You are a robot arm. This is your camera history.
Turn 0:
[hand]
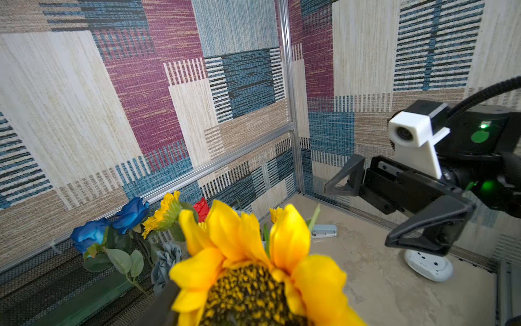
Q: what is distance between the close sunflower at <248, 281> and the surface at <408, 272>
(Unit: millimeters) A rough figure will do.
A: around 780 mm
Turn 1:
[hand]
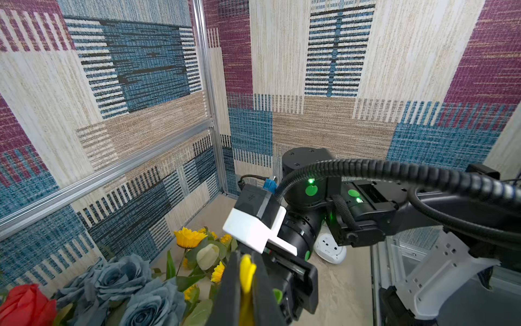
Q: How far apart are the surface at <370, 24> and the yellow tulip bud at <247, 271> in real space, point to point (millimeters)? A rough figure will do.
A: around 628 mm
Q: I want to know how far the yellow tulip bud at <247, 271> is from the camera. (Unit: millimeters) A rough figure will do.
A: around 78 mm
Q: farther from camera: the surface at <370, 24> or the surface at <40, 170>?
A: the surface at <370, 24>
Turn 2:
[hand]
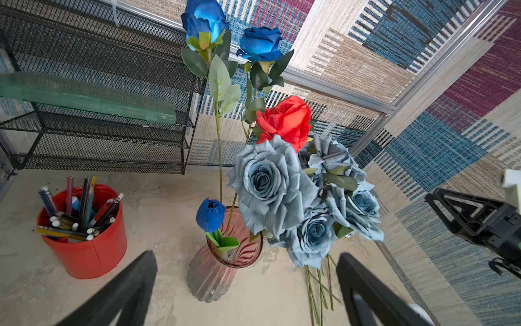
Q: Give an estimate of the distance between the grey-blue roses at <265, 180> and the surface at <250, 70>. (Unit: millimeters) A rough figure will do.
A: around 181 mm
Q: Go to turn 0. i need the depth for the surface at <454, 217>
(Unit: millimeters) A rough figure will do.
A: around 178 mm
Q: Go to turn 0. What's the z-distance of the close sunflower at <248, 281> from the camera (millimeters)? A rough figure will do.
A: around 70 mm
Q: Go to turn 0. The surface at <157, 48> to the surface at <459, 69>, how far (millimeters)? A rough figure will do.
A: around 818 mm
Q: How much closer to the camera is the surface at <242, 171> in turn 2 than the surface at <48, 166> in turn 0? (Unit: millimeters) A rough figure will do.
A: 222 mm
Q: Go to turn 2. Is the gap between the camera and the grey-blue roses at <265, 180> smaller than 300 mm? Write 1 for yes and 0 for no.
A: 1
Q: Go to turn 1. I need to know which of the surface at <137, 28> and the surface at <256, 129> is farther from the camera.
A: the surface at <256, 129>
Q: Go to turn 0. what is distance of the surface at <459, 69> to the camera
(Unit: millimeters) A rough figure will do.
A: around 479 mm
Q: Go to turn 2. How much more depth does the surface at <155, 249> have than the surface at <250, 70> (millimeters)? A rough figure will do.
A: around 145 mm
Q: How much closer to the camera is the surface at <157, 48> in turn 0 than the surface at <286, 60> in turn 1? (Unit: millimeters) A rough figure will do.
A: 90 mm
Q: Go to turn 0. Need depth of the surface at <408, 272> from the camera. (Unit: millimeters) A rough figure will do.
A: around 584 mm
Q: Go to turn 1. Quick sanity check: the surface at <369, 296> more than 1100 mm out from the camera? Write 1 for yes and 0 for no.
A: 0
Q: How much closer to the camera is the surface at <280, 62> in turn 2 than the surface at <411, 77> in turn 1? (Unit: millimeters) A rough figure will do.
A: 208 mm
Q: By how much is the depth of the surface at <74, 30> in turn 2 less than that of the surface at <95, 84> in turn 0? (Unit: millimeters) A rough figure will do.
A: 122 mm
